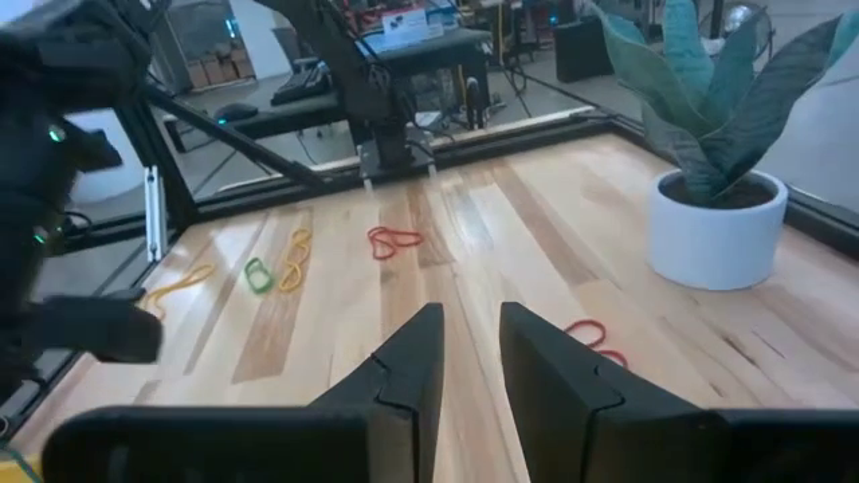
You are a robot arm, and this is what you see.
**Question:** Still short of the white plant pot seen at (712, 243) after the jaws advance 5 inches straight ahead? Return a boolean.
**Answer:** true

**Question:** Sideways distance, fingertips to the white plant pot seen at (712, 243)? (in inches) Roughly is fine. Digits only. Use signs: + is right.
**Answer:** +8

